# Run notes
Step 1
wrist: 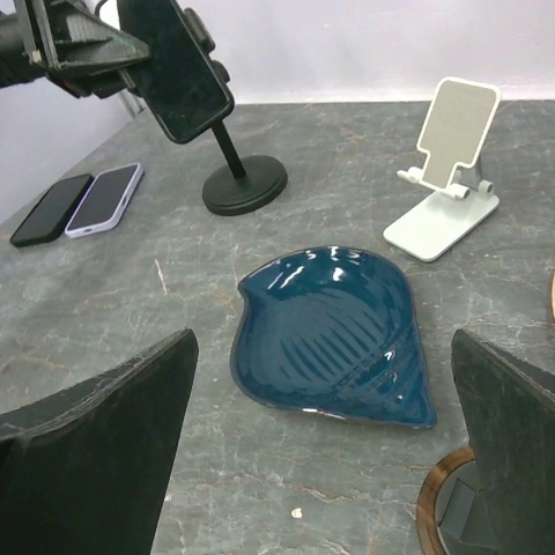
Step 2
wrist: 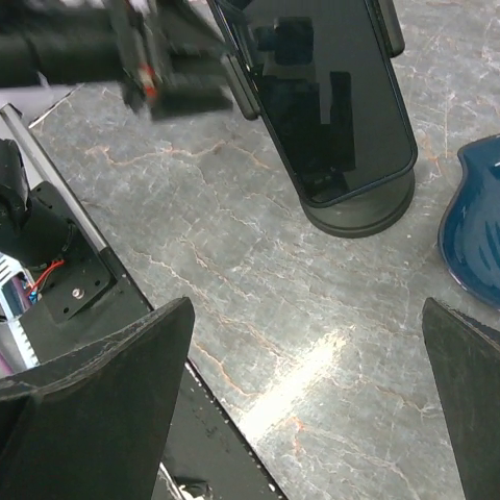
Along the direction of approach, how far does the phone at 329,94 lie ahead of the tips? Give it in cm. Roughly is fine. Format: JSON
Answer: {"answer_cm": 13}
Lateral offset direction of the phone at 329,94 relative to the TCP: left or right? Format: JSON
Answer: {"answer": "right"}
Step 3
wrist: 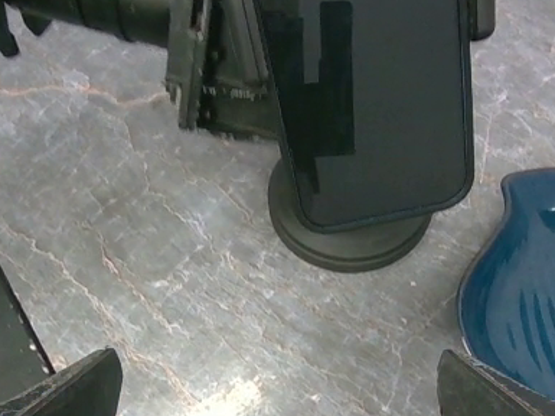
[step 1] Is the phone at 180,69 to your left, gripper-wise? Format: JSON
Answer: {"answer": true}
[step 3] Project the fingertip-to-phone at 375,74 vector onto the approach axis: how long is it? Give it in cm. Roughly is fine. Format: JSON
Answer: {"answer_cm": 11}
